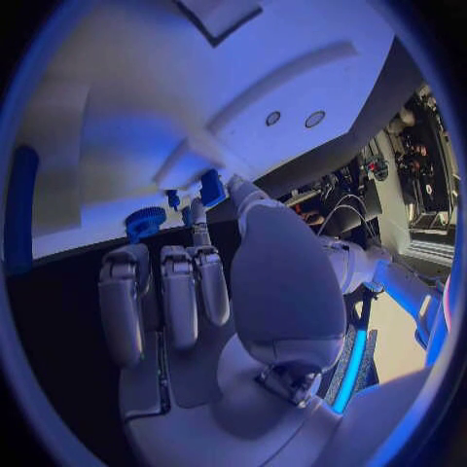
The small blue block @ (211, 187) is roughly 1 inch across.
